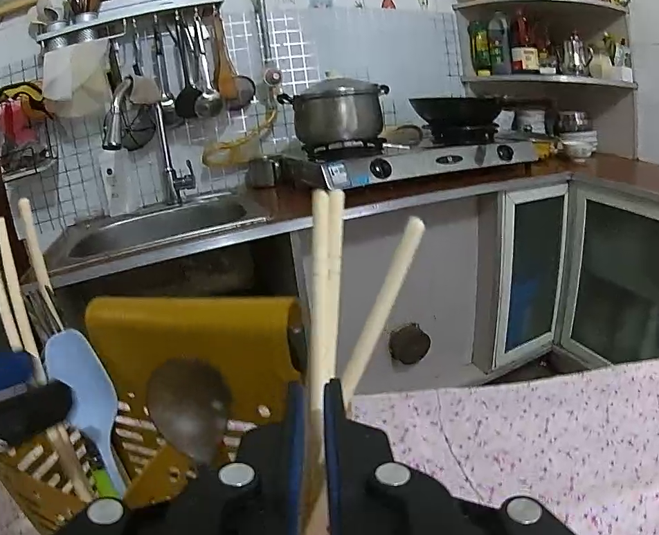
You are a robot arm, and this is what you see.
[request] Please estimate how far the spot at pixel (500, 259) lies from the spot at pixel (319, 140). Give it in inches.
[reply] Approximately 23.6 in
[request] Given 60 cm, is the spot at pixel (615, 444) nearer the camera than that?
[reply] Yes
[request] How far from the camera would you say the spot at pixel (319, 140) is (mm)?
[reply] Approximately 1090 mm
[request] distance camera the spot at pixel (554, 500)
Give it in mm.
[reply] Approximately 211 mm
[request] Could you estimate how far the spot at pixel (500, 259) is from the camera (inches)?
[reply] Approximately 45.3 in
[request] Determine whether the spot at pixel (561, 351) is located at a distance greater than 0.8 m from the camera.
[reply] Yes
